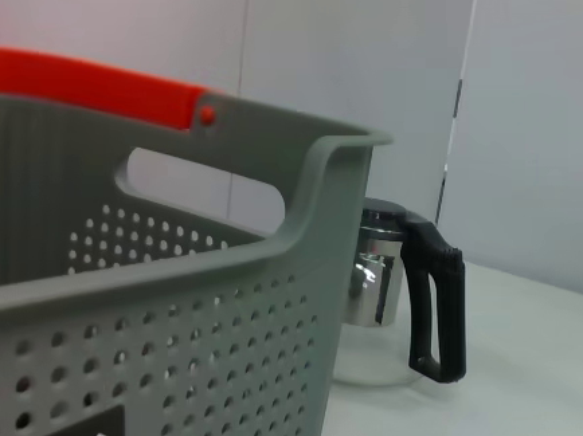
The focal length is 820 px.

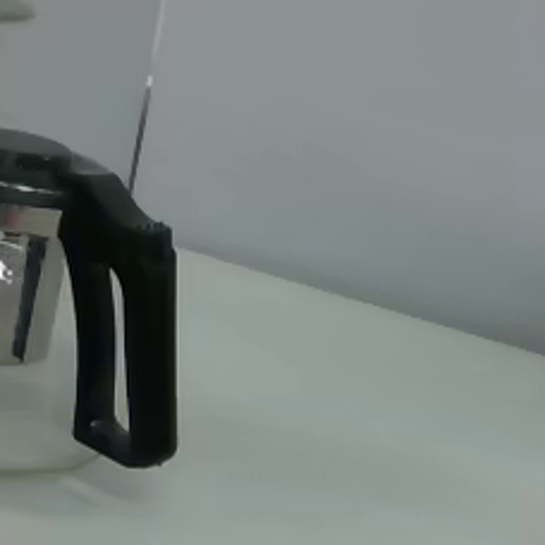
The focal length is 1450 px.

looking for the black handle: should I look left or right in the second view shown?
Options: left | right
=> left
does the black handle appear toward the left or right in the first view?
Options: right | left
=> right
